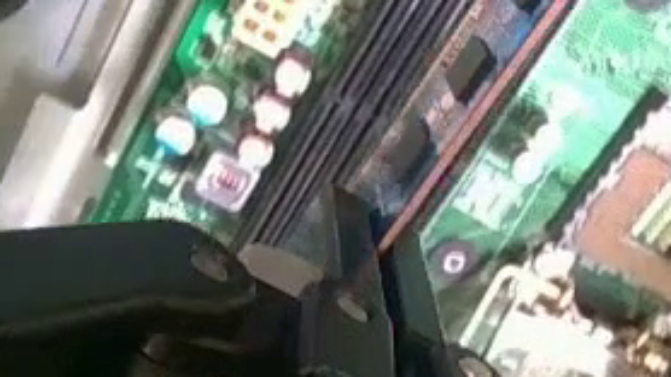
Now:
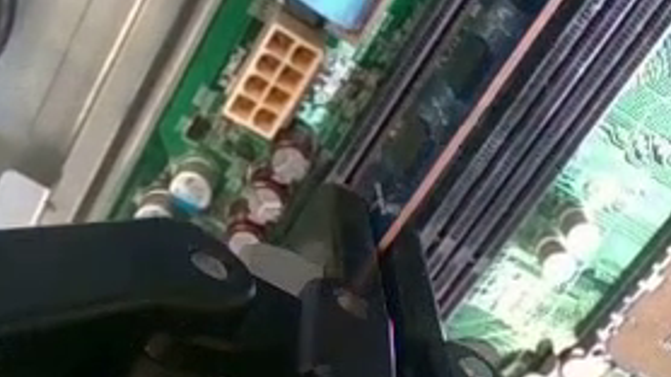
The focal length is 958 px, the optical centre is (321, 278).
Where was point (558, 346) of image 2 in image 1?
[531, 242]
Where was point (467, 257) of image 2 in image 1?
[447, 162]
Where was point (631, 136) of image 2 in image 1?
[586, 50]
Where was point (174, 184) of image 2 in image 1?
[191, 102]
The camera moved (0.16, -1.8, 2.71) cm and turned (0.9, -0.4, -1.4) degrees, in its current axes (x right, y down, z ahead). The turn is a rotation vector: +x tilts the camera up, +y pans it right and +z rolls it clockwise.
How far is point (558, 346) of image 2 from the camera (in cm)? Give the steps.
Same point in image 1: (531, 242)
Lens distortion: small
Corrected for the turn = (531, 242) rotated by (-0.9, 0.4, 1.4) degrees = (539, 262)
Disparity in y = 262 - 346 = -84 px
Pixels from centre = 262 - 278 = -16 px
Depth = (focal length * move down - pixels from centre * move ahead) / disparity = (958 * (-1.8) - (-16) * 2.71) / (-84) = (-1724.4 - (-43.36)) / (-84) = -1681.04 / (-84) = 20.0 cm
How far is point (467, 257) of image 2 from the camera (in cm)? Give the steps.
Same point in image 1: (447, 162)
Lens distortion: small
Corrected for the turn = (447, 162) rotated by (-0.9, 0.4, 1.4) degrees = (456, 180)
Disparity in y = 180 - 257 = -77 px
Pixels from centre = 180 - 278 = -98 px
Depth = (focal length * move down - pixels from centre * move ahead) / disparity = (958 * (-1.8) - (-98) * 2.71) / (-77) = (-1724.4 - (-265.58)) / (-77) = -1458.82 / (-77) = 18.9 cm
